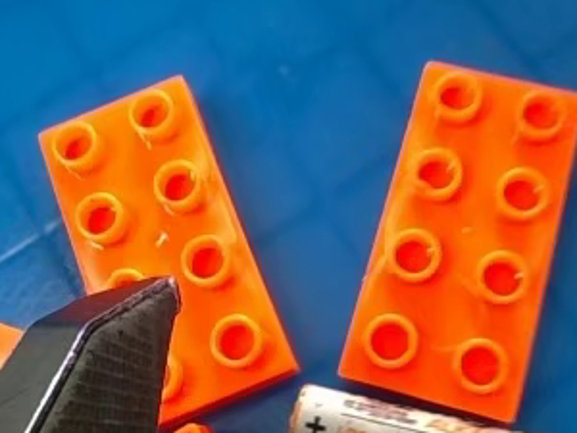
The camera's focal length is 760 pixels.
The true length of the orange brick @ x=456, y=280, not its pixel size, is 6.3cm.
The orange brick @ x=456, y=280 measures 3.1cm across.
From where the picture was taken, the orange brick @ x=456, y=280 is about 13.6cm away.
